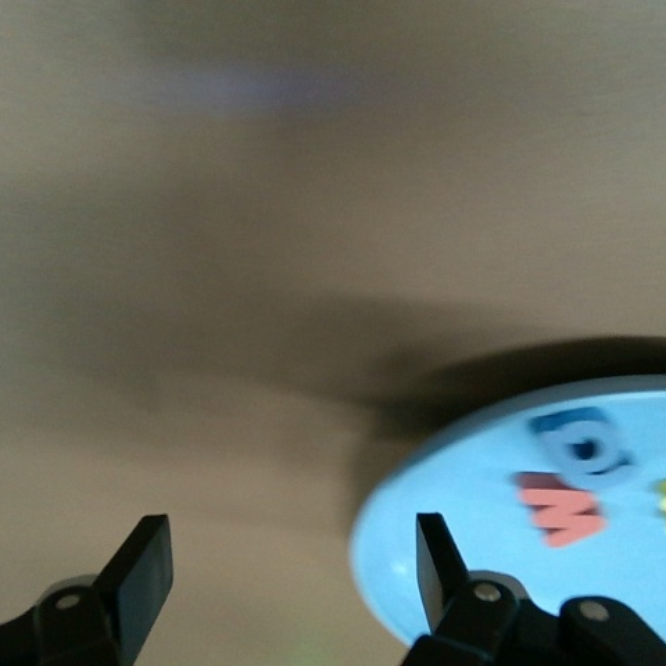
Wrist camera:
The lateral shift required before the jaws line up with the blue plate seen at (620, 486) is 0.115 meters to the right.
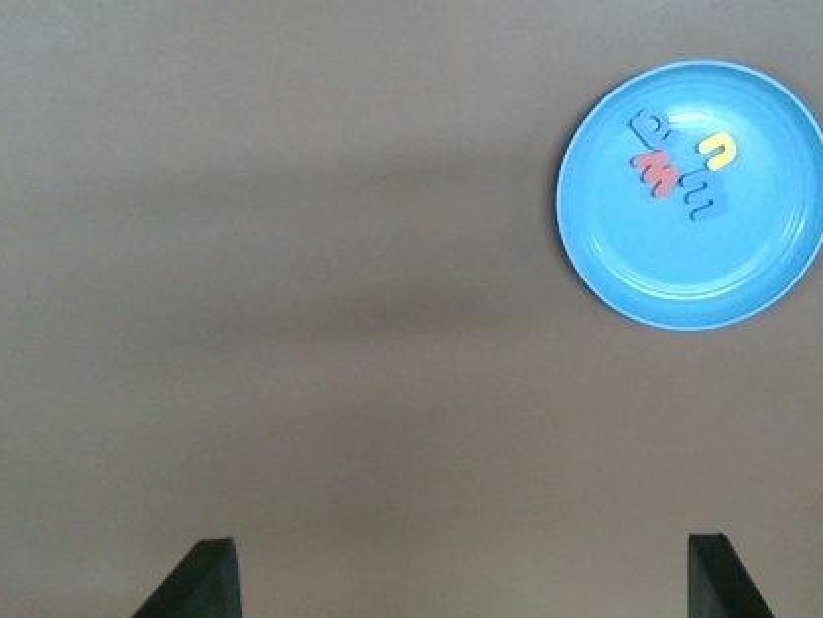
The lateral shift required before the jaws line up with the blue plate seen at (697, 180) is 0.148 meters to the right.
